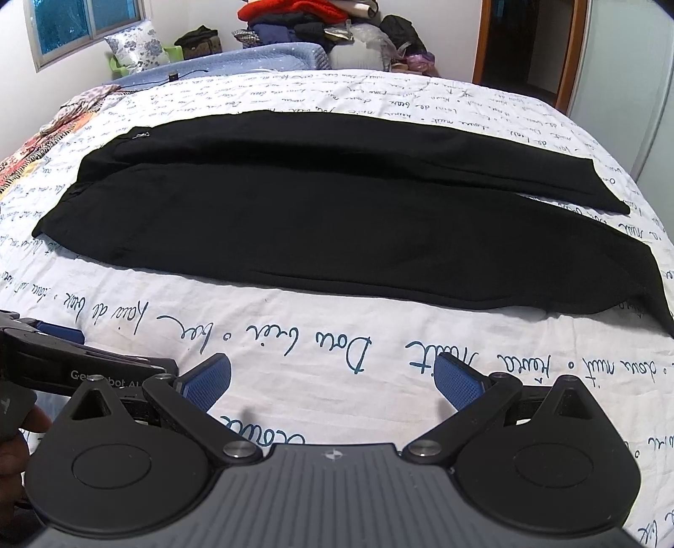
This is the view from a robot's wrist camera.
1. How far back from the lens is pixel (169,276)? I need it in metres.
about 0.235 m
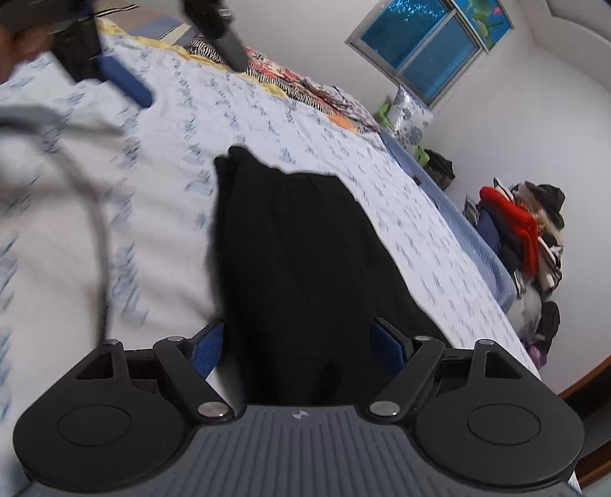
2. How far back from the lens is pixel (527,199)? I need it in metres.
about 1.689 m
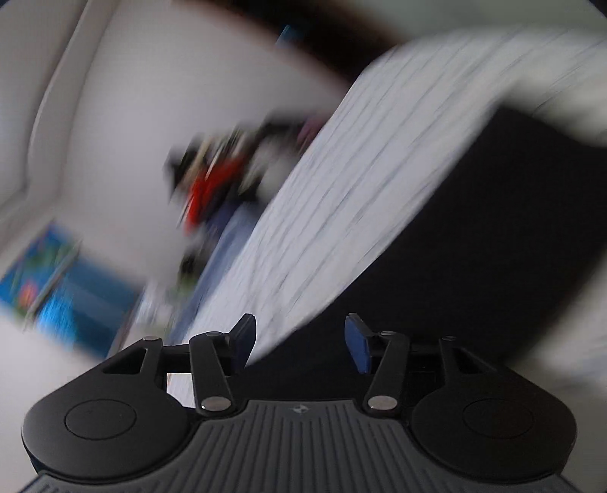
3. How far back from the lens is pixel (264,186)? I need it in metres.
about 2.073 m
